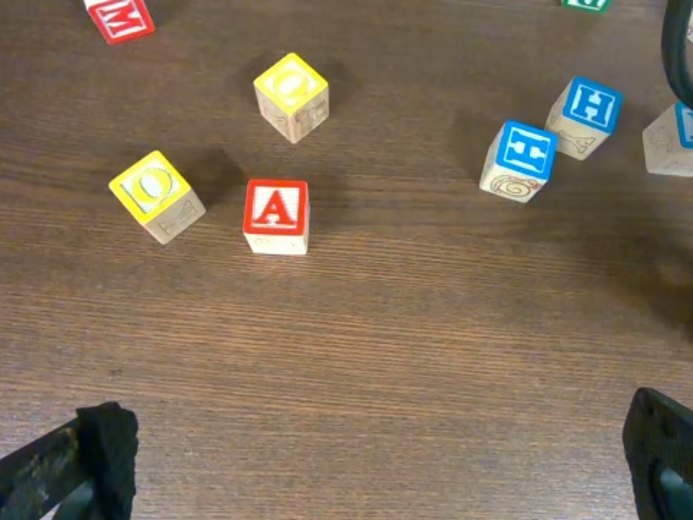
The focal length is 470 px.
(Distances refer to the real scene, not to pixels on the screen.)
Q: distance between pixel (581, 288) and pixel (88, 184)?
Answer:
The 3D distance between pixel (581, 288) and pixel (88, 184) comes to 28.7 cm.
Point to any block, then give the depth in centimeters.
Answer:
(276, 213), 23.6 cm
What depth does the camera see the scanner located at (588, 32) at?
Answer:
I'd need a view that shows the scanner, and this one doesn't.
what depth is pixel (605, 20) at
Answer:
Measured from the camera, pixel (605, 20) is 31.8 cm away.
